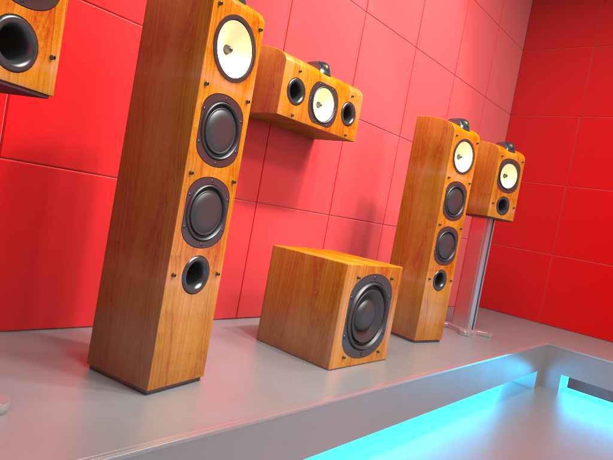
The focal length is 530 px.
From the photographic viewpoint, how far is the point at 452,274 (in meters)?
2.51

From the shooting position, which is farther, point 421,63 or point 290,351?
point 421,63

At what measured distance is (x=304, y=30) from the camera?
2.28m

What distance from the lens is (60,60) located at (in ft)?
5.08

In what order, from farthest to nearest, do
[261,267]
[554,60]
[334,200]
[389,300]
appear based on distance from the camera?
[554,60] → [334,200] → [261,267] → [389,300]

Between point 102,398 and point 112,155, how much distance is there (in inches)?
32.1

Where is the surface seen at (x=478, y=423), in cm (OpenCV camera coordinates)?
(73, 82, 225)

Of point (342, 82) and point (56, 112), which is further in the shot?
point (342, 82)

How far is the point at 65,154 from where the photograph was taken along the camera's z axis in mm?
1604

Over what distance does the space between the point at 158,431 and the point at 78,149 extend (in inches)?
36.7

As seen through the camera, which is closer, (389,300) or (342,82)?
(389,300)

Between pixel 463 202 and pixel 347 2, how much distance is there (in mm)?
1073

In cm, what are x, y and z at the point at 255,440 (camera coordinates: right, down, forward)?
(-12, 50, 126)

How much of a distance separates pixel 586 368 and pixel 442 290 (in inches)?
43.0

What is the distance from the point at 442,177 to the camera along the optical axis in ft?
7.84

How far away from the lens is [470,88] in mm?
3518

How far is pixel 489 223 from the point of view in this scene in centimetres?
287

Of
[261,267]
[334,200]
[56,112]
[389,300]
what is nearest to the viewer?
[56,112]

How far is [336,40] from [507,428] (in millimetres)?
1865

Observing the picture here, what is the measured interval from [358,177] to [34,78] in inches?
74.8

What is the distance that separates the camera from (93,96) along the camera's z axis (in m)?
1.64

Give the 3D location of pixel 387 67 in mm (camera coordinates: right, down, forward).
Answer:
(424, -850, 2778)

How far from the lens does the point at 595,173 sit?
145 inches
